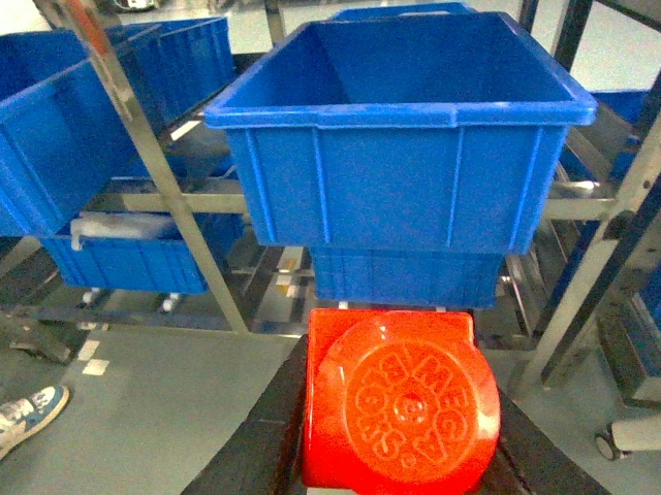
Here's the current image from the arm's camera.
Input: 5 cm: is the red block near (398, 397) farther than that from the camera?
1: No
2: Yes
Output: 2
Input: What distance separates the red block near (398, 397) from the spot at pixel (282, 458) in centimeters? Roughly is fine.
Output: 2 cm
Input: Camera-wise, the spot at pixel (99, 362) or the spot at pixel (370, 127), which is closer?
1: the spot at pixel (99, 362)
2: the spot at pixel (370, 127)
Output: 2
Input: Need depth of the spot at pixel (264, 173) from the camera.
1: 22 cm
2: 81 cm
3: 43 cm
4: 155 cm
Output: 3
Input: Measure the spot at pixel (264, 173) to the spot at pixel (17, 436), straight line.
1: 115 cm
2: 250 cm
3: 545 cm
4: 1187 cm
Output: 1
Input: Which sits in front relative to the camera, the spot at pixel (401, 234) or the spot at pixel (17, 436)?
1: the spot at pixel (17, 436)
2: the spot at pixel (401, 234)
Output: 2
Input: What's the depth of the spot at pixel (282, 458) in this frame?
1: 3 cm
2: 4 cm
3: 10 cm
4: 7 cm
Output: 4
